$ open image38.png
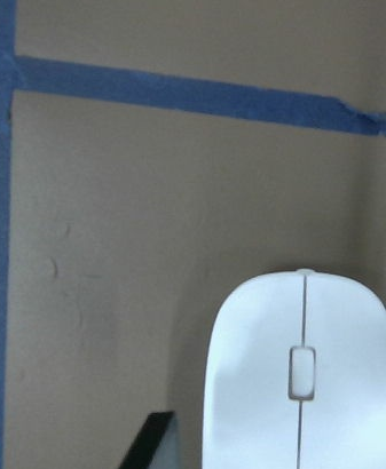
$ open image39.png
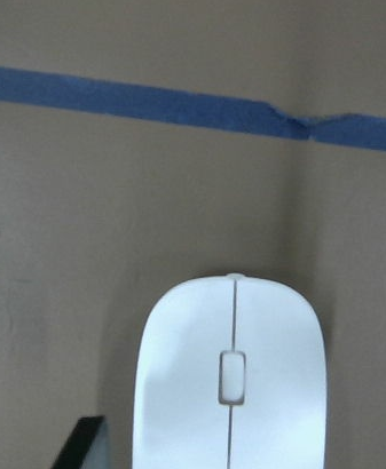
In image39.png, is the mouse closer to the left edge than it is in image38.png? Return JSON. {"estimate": "yes"}
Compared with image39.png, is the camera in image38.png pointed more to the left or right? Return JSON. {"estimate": "left"}
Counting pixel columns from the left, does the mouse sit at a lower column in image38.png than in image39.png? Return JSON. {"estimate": "no"}
